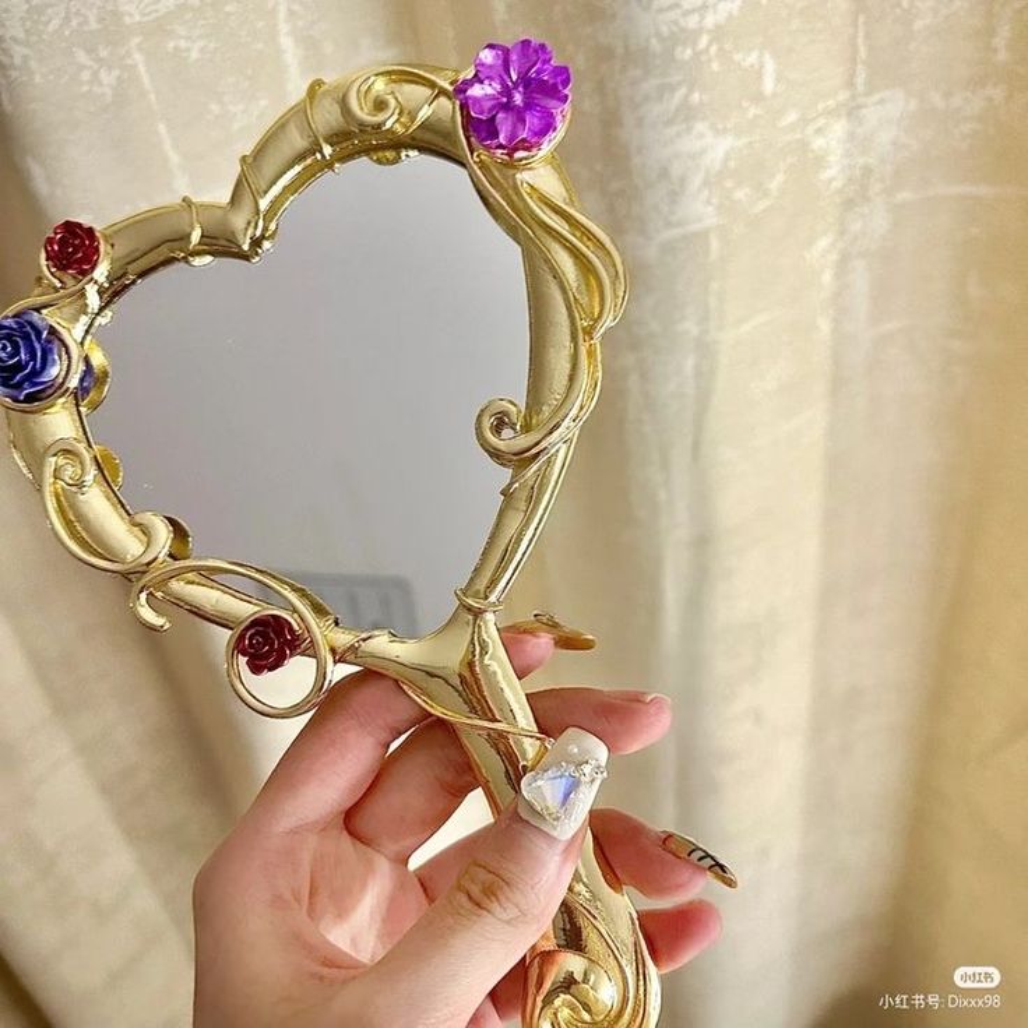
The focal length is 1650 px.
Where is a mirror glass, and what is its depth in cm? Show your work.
Pixel: (328, 390)
Edge pixels: (236, 557), (458, 168)
Span in the image = √((458 − 236)² + (557 − 168)²) = 448 px
Physical span ≈ 9.2 cm
Distance from the camera = focal length × physical span / span in the image = 1650 × 9.2 / 448 = 33.9 cm
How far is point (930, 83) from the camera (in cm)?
35.0
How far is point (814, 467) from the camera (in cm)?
39.9
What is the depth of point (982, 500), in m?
0.41
